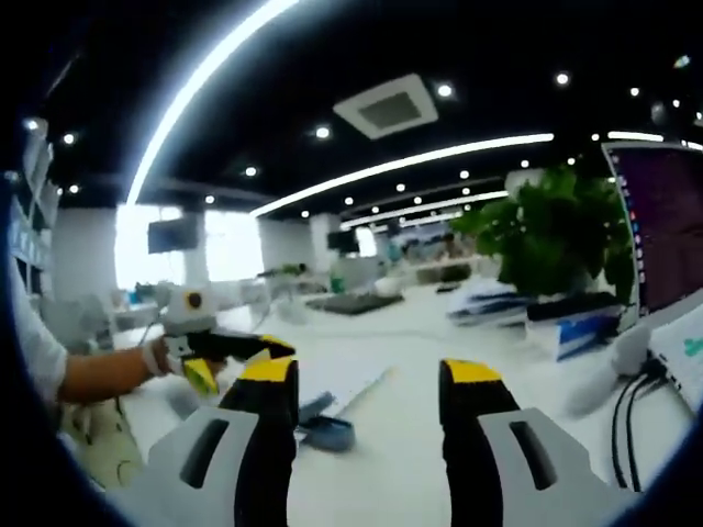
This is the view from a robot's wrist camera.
Question: Does the gap between the lens and the spot at pixel (246, 145) exceed 440 centimeters? Answer yes or no.
Answer: No.

Question: If you stretched a string from the spot at pixel (246, 145) straight to the spot at pixel (359, 449), how long would it be in centimeters? Round it. Just the number.
Answer: 363

Question: what is distance of the spot at pixel (533, 219) to the camera
Measure in centimeters. Round it. Just the number.
Answer: 29

Question: How far away from the viewer does the spot at pixel (345, 111) sit in centimeters? Round it. Just the number.
Answer: 225

